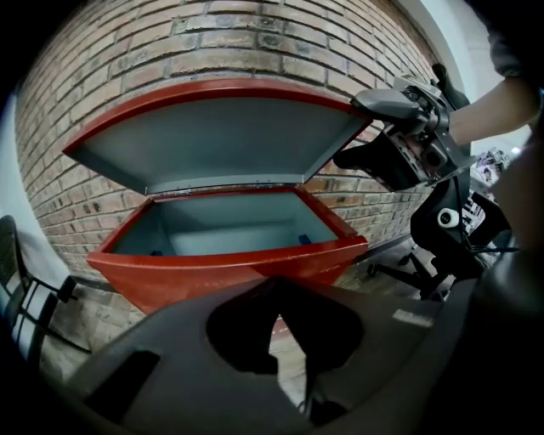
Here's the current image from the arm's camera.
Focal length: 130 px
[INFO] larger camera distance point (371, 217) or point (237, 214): point (371, 217)
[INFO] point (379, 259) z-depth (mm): 717
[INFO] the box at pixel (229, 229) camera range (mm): 298
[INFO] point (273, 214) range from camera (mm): 303
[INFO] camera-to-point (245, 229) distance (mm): 308
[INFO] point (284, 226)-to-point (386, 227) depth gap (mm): 309
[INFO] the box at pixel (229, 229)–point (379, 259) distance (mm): 970
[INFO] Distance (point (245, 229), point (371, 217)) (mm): 580
